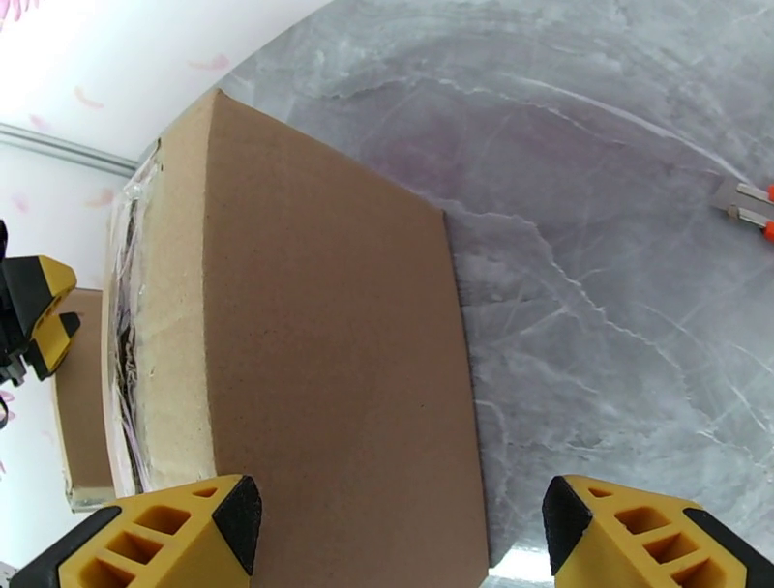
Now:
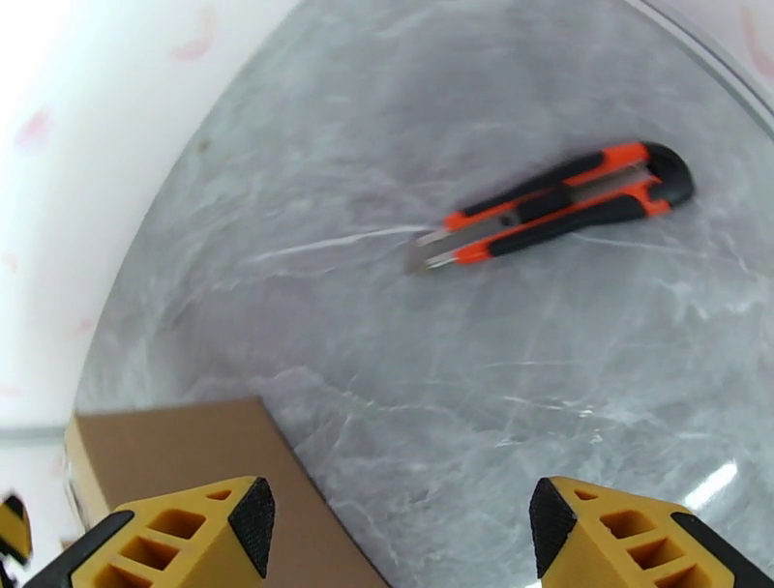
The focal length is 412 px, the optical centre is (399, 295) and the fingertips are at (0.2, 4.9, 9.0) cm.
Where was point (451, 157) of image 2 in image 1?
out of view
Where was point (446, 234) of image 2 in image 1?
[763, 197]
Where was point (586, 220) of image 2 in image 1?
out of view
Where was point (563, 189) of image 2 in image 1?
out of view
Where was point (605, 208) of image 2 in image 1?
out of view
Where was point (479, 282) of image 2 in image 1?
[768, 264]
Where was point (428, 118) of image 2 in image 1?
[769, 87]
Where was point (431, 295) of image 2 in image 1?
[722, 242]
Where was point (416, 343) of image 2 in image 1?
[685, 278]
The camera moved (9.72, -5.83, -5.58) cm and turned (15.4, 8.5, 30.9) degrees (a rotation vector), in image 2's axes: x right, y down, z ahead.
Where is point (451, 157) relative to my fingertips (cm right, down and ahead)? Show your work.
Match in image 1: out of view, so can't triangulate
Depth by eye ≈ 24.4 cm
Right of the camera ≈ 3.3 cm
Down from the camera ≈ -8.6 cm
Offset = (right, down, depth) - fingertips = (3.3, -8.6, 24.4) - (0.2, 4.9, 9.0) = (3.1, -13.5, 15.4) cm
Is that point where the fingertips would close? no
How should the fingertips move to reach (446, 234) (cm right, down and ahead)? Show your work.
Match in image 1: (763, 197)
Lens distortion: too large to triangulate
Depth by eye ≈ 23.6 cm
Right of the camera = (x - centre x) × depth / focal length = (446 - 399) × 23.6 / 412 = 2.7 cm
Down from the camera = (y - centre y) × depth / focal length = (234 - 295) × 23.6 / 412 = -3.5 cm
Offset = (right, down, depth) - fingertips = (2.7, -3.5, 23.6) - (0.2, 4.9, 9.0) = (2.5, -8.4, 14.6) cm
Is that point where the fingertips would close? no
